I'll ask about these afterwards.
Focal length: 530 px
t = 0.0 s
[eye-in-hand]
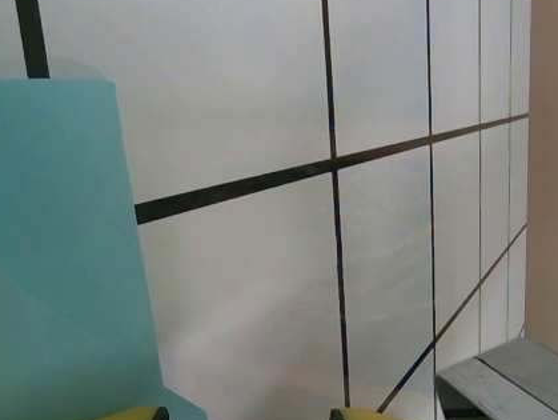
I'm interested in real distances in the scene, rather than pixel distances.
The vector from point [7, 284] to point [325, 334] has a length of 11cm.
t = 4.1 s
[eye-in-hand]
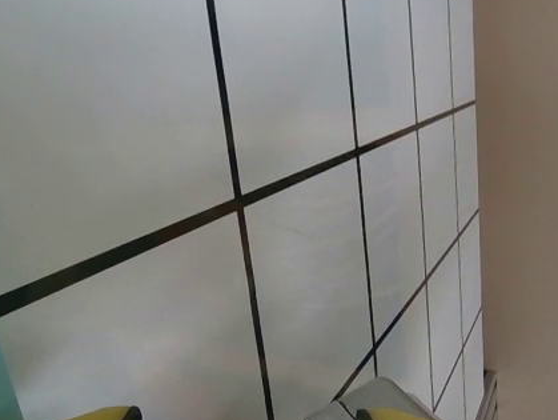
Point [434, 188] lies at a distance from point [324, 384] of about 20cm.
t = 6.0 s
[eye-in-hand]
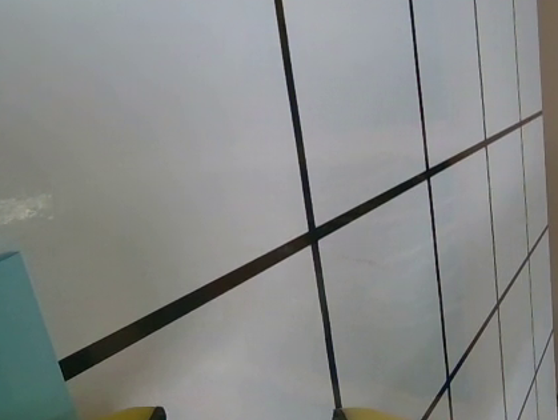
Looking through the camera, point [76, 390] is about 9cm away.
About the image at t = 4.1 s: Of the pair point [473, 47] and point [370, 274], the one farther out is point [473, 47].
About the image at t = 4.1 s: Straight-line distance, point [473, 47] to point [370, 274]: 31cm.
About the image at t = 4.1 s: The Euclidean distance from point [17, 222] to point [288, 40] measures 13cm.
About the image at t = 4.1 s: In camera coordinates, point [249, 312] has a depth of 17cm.
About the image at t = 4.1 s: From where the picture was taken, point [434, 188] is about 37cm away.
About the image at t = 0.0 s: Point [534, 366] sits 11cm from the camera.
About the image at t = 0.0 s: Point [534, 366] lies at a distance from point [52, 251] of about 10cm.
